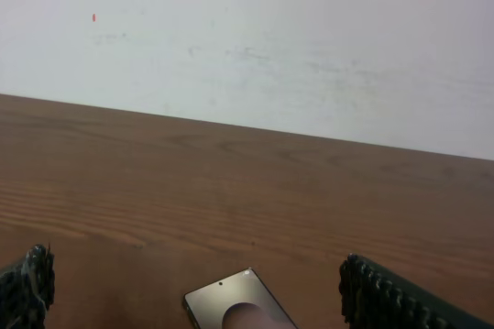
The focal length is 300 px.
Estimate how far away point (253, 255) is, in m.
0.33
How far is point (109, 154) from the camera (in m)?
0.46
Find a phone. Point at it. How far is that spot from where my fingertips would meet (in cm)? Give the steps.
Where the fingertips would meet: pixel (200, 270), depth ≈ 9.5 cm
Phone: pixel (233, 305), depth ≈ 25.9 cm
Ahead = object depth - fingertip depth = 25.9 - 9.5 = 16.4 cm
Right of the fingertips ≈ 2.7 cm
Down from the fingertips ≈ 8.9 cm
Distance = √(ahead² + right² + down²) = √(16.4² + 2.7² + 8.9²) = 18.9 cm
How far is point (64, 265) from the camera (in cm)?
28.1
